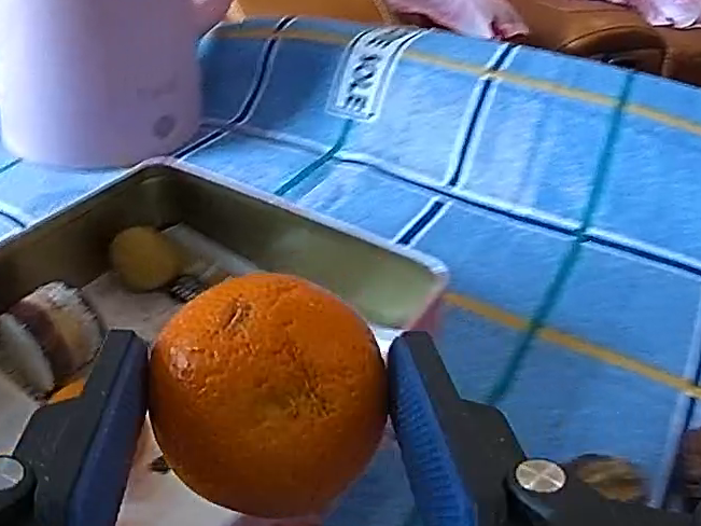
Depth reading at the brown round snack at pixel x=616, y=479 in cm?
Roughly 16.6 centimeters.
